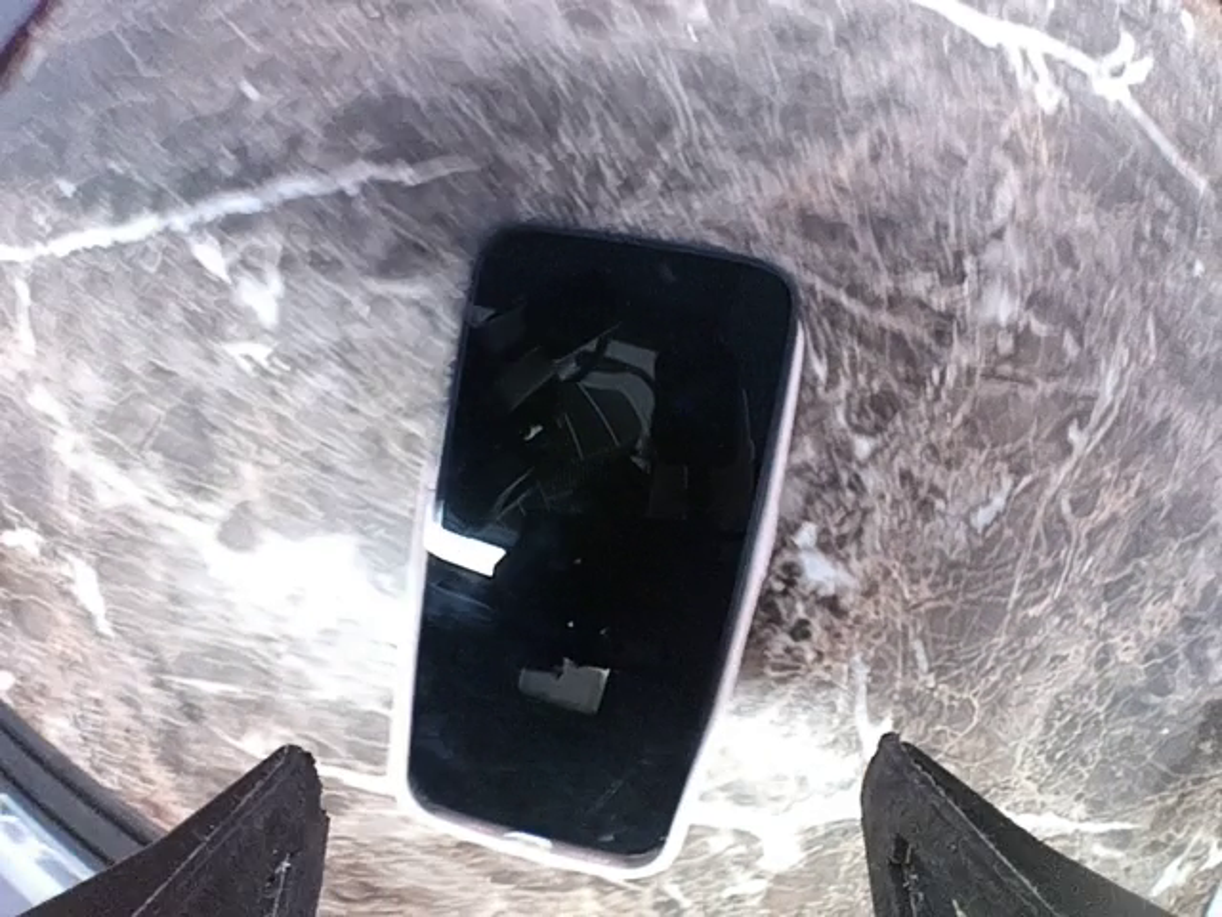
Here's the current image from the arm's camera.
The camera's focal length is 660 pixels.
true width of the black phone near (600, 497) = 7.7 cm
